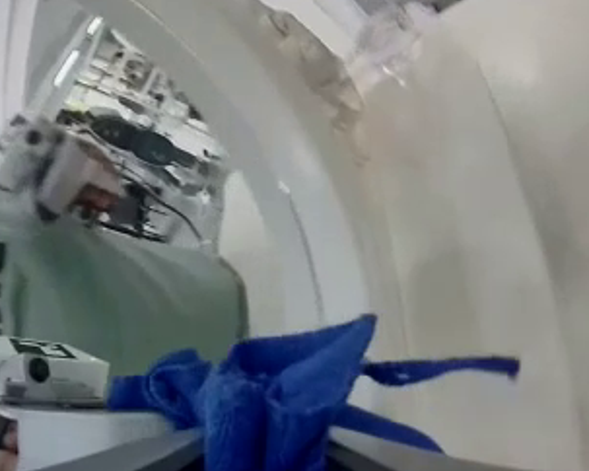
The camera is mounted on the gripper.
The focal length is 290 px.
What is the Euclidean distance between the bunched fabric @ (x=271, y=458) and the spot at (x=105, y=466)? -> 50 mm
How far off is the spot at (x=92, y=244) from the spot at (x=187, y=464)? -> 451 mm
Is the spot at (x=401, y=131) farther from the camera than the bunched fabric @ (x=271, y=458), or is it the other way around? -> the spot at (x=401, y=131)
How far off is the spot at (x=105, y=466) from whoever took this picture? -> 56 mm
I'd like the distance from the camera to the spot at (x=49, y=339). -> 307 mm
the spot at (x=187, y=12) vs the spot at (x=92, y=244), which is further away -> the spot at (x=92, y=244)
How long would a straight line from the spot at (x=401, y=131) to the spot at (x=74, y=316) be? -> 486 mm
